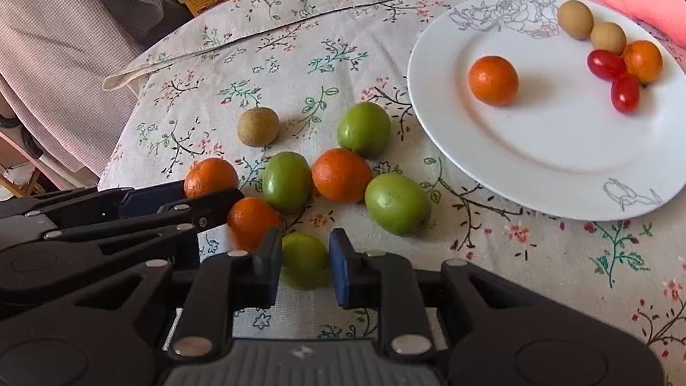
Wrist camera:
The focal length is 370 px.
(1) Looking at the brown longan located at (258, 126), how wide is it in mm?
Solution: 30 millimetres
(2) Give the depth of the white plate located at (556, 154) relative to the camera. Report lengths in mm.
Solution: 163 millimetres
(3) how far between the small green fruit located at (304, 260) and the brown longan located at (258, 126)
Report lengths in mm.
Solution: 122 millimetres
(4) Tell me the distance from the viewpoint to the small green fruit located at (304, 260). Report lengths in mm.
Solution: 136 millimetres
